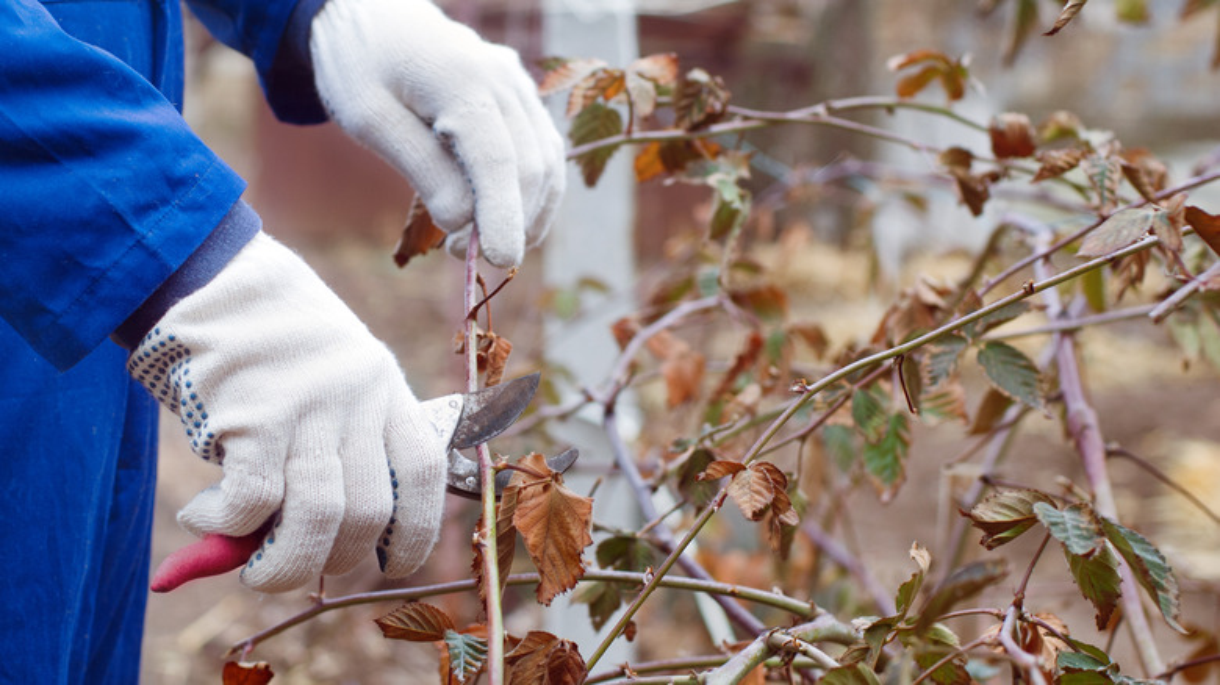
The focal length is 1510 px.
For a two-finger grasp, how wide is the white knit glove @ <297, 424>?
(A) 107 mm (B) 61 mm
(A)

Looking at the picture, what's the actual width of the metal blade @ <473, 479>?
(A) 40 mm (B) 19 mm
(B)

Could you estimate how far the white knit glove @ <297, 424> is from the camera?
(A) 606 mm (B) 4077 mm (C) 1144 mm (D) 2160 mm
(A)

